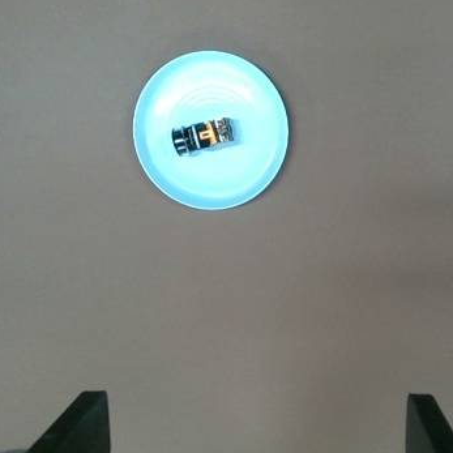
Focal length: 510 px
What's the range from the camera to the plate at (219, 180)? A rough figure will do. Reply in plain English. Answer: From the lens, the plate at (219, 180) is about 62 cm away.
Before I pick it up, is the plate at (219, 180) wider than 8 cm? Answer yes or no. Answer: Yes
